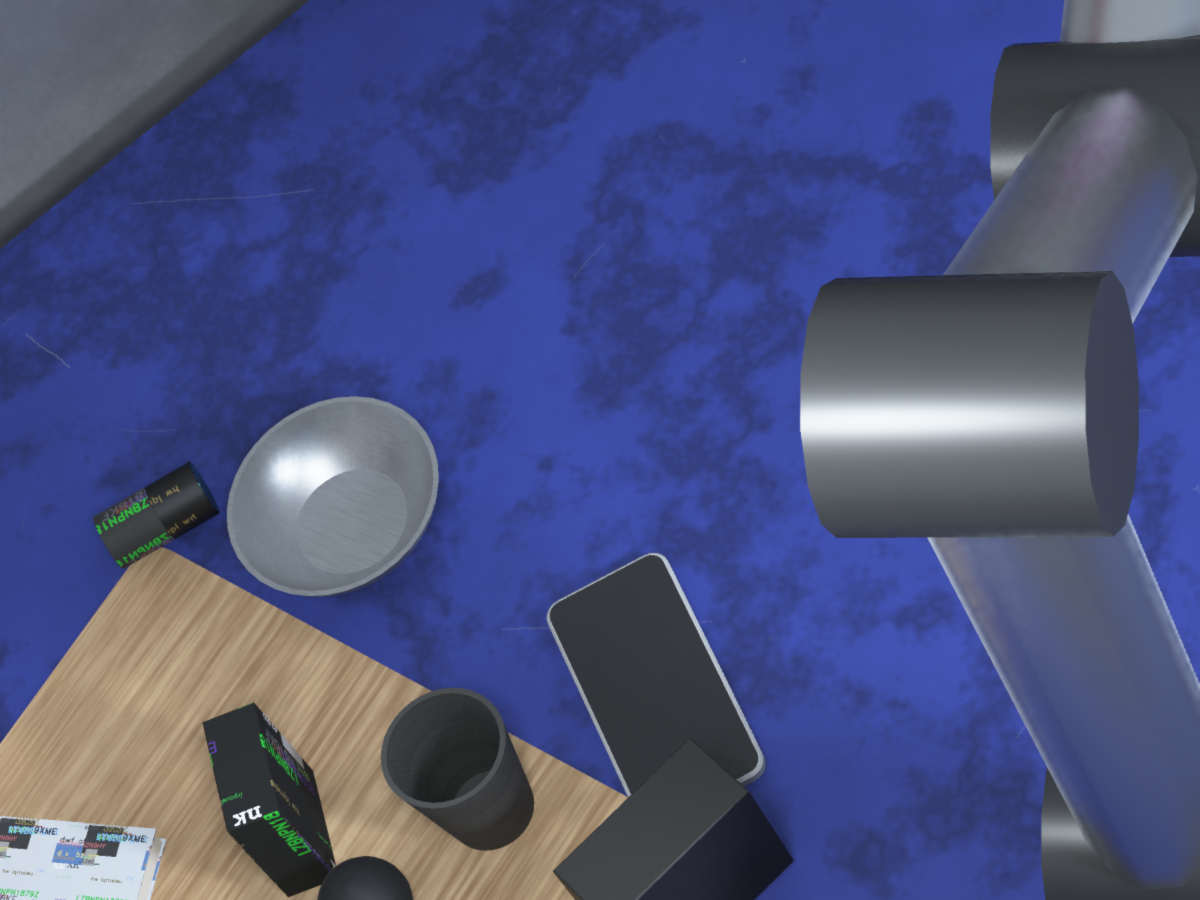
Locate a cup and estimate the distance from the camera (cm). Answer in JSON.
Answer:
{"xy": [459, 768], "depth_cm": 202.3}

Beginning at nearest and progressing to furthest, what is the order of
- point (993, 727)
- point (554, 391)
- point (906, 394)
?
point (906, 394)
point (993, 727)
point (554, 391)

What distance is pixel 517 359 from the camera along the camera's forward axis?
2157mm

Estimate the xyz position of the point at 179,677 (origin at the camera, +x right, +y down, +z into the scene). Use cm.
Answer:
(-22.6, 12.2, 212.0)

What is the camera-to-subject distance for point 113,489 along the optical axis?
2.196 meters

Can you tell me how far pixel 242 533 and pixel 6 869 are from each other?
21.8 centimetres

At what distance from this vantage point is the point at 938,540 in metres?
1.426

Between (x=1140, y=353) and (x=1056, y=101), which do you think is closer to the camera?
(x=1056, y=101)

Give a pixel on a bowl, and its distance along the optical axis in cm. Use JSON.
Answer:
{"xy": [333, 497], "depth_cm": 214.4}

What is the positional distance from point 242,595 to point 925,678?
388 millimetres

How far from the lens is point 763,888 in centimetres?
195.3

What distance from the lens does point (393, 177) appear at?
88.30 inches

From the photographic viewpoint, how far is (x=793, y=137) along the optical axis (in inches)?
85.56

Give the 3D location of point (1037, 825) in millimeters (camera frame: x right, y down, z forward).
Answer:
(214, 184, 1931)

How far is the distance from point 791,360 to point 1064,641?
64.3cm

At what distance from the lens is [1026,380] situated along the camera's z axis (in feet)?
4.386

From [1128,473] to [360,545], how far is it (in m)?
0.794

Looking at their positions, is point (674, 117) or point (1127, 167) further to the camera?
point (674, 117)

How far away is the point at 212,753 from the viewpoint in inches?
78.24
